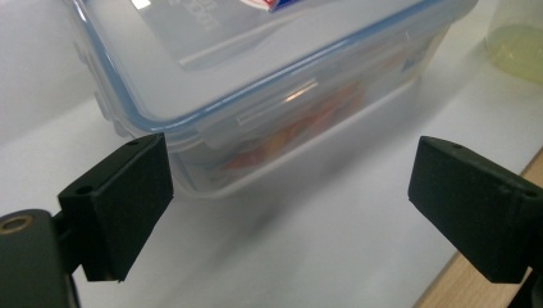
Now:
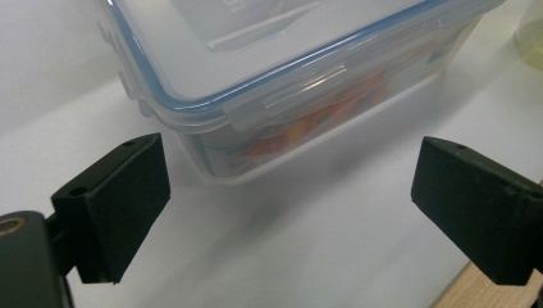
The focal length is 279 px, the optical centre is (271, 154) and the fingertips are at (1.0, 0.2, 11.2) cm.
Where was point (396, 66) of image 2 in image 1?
[370, 76]
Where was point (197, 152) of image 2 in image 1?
[178, 168]
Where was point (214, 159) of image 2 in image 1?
[194, 175]
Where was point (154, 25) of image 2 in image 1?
[127, 44]
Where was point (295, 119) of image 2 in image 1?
[271, 133]
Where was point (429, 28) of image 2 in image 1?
[397, 41]
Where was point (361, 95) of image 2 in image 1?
[338, 106]
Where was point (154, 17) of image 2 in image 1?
[127, 35]
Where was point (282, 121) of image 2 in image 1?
[257, 135]
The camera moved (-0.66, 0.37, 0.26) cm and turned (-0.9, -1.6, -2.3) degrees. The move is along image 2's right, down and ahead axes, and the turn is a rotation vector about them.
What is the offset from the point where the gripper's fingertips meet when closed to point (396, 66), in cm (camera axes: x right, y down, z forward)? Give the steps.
In image 1: (370, 76)
Lens distortion: small, but there's too little parallax to triangulate reliably
Depth: about 15.2 cm
Right of the camera = (x - centre x) * depth / focal length = (396 - 271) * 15.2 / 279 = 6.8 cm
Down from the camera = (y - centre y) * depth / focal length = (66 - 154) * 15.2 / 279 = -4.8 cm
From the fingertips = (right, down, depth) - fingertips = (6.8, -4.8, 15.2) - (1.0, 0.2, 11.2) = (5.8, -5.0, 4.0) cm
Between the fingers? no
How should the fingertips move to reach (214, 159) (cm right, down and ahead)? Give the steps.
In image 1: (194, 175)
Lens distortion: small
Corrected for the turn = (194, 175) rotated by (0.9, 1.6, 2.3) degrees = (202, 168)
Disparity in x = 202 - 214 = -12 px
Pixels from centre = 202 - 271 = -69 px
Depth = (focal length * move right - pixels from centre * move ahead) / disparity = (279 * (-0.66) - (-69) * 0.26) / (-12) = (-184.14 - (-17.94)) / (-12) = -166.2 / (-12) = 13.8 cm
Right of the camera = (x - centre x) * depth / focal length = (214 - 271) * 13.8 / 279 = -2.8 cm
Down from the camera = (y - centre y) * depth / focal length = (159 - 154) * 13.8 / 279 = 0.2 cm
From the fingertips = (right, down, depth) - fingertips = (-2.8, 0.2, 13.8) - (1.0, 0.2, 11.2) = (-3.8, 0.0, 2.6) cm
Between the fingers? no
